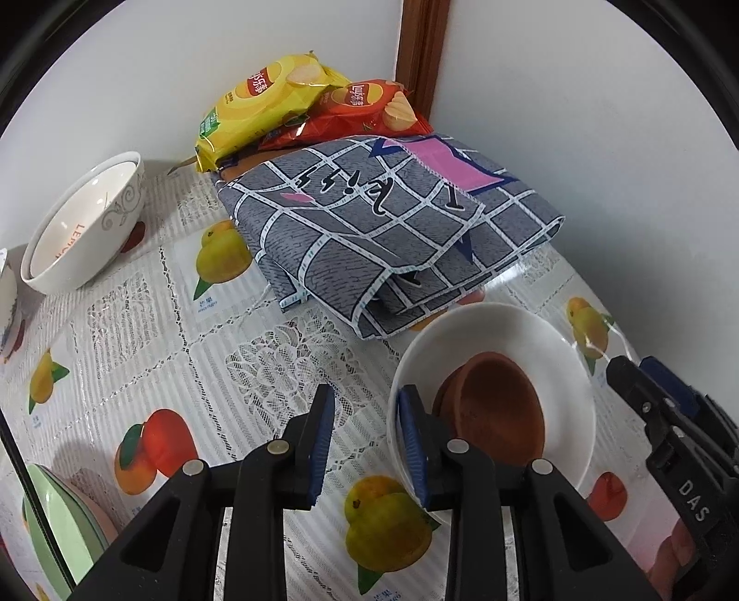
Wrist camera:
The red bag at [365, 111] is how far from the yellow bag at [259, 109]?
11.7 centimetres.
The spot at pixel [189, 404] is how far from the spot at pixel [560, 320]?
30.7 centimetres.
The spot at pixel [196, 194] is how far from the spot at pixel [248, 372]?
22.8 centimetres.
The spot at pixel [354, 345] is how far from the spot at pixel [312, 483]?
12.2 centimetres.
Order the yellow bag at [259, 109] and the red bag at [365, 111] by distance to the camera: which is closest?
The yellow bag.
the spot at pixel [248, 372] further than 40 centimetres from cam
No.
